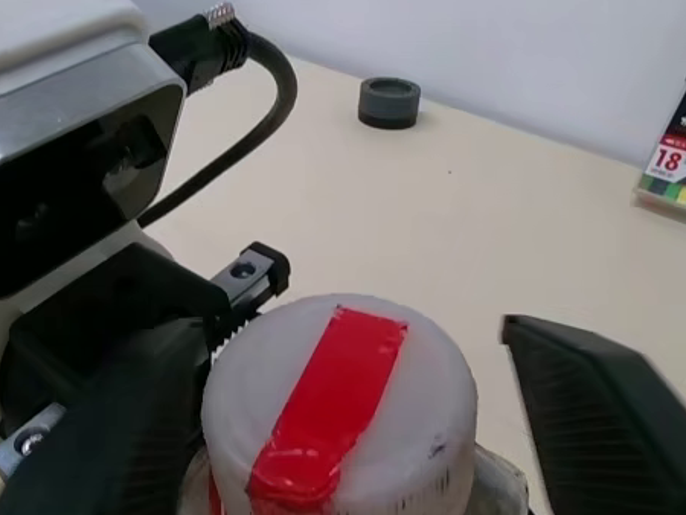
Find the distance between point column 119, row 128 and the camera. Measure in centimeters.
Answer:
Around 10.4 centimeters.
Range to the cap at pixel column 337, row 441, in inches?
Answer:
The cap at pixel column 337, row 441 sits about 3.5 inches away.
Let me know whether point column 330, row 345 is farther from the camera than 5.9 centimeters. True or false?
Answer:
true
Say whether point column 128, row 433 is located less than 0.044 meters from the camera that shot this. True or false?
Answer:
false
